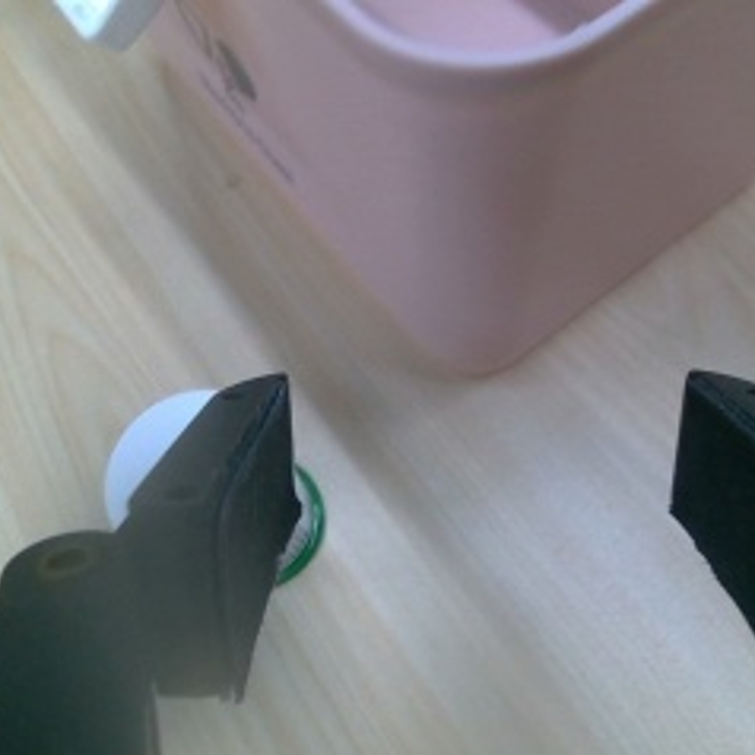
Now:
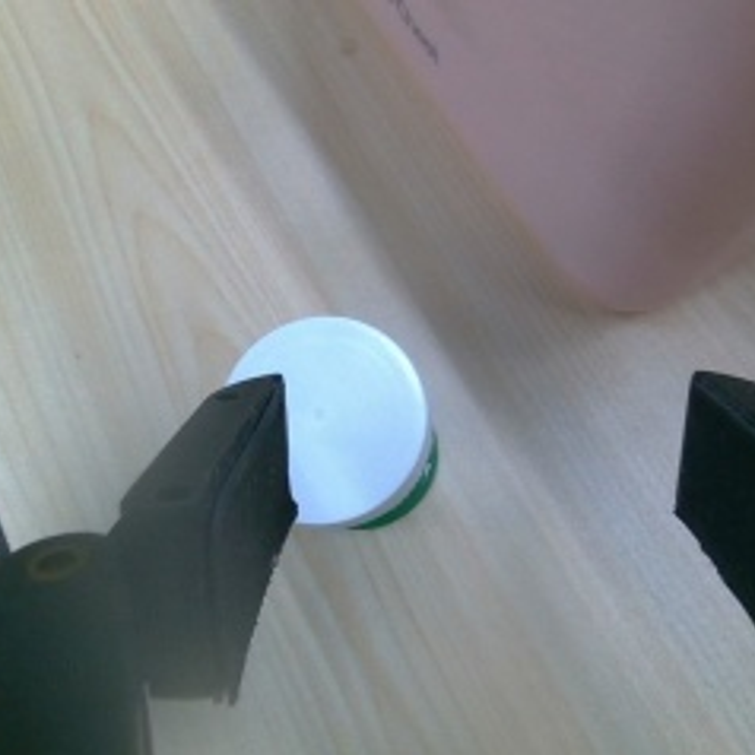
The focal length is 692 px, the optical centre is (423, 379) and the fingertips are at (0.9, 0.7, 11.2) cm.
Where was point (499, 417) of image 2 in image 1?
[377, 477]
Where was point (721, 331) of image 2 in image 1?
[564, 382]
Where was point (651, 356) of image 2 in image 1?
[507, 411]
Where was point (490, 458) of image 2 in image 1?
[372, 512]
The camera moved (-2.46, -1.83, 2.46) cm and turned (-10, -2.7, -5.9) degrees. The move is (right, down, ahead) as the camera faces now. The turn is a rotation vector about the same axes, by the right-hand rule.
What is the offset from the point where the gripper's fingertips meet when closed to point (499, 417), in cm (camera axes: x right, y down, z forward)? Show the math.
In image 1: (377, 477)
Lens distortion: small
Corrected for the turn = (377, 477) rotated by (10, 2.7, 5.9) degrees = (406, 352)
Disparity in x = 406 - 499 = -93 px
Pixels from centre = 406 - 423 = -17 px
Depth = (focal length * move right - pixels from centre * move ahead) / disparity = (692 * (-2.46) - (-17) * 2.46) / (-93) = (-1702.32 - (-41.82)) / (-93) = -1660.5 / (-93) = 17.9 cm
Right of the camera = (x - centre x) * depth / focal length = (499 - 423) * 17.9 / 692 = 2.0 cm
Down from the camera = (y - centre y) * depth / focal length = (417 - 379) * 17.9 / 692 = 1.0 cm
Offset = (right, down, depth) - fingertips = (2.0, 1.0, 17.9) - (0.9, 0.7, 11.2) = (1.1, 0.3, 6.7) cm
Would the fingertips close on that exact spot? no
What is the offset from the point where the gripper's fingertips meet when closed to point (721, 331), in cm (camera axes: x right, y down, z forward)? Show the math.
In image 1: (564, 382)
Lens distortion: small
Corrected for the turn = (564, 382) rotated by (10, 2.7, 5.9) degrees = (606, 276)
Disparity in x = 606 - 721 = -115 px
Pixels from centre = 606 - 423 = 183 px
Depth = (focal length * move right - pixels from centre * move ahead) / disparity = (692 * (-2.46) - 183 * 2.46) / (-115) = (-1702.32 - 450.18) / (-115) = -2152.5 / (-115) = 18.7 cm
Right of the camera = (x - centre x) * depth / focal length = (721 - 423) * 18.7 / 692 = 8.1 cm
Down from the camera = (y - centre y) * depth / focal length = (331 - 379) * 18.7 / 692 = -1.3 cm
Offset = (right, down, depth) - fingertips = (8.1, -1.3, 18.7) - (0.9, 0.7, 11.2) = (7.2, -2.0, 7.5) cm
Would the fingertips close on that exact spot? no
